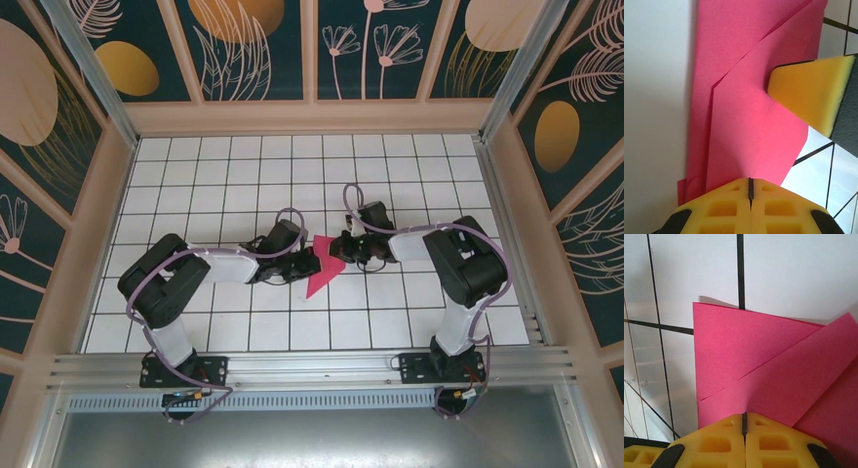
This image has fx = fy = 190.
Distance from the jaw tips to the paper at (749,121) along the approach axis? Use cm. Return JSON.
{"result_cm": 2.1}
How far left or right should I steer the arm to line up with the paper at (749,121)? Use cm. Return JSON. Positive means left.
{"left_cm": 0.1}
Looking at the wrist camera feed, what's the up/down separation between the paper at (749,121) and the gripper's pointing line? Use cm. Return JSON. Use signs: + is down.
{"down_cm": -2.6}
